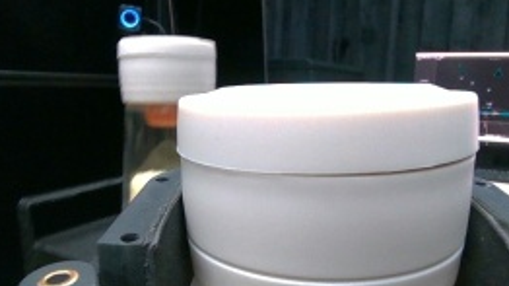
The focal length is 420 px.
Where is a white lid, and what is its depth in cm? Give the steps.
Pixel: (166, 63)
Endpoints: (119, 69), (214, 69)
Size in pixels = 214 - 119 = 95 px
True size ≈ 5.5 cm
Depth = focal length · true size / size in pixels = 420 · 5.5 / 95 = 24.3 cm
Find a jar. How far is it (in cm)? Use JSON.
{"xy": [335, 259], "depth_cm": 6.7}
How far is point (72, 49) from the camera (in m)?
1.24
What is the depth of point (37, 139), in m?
1.13
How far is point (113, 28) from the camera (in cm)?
136.3
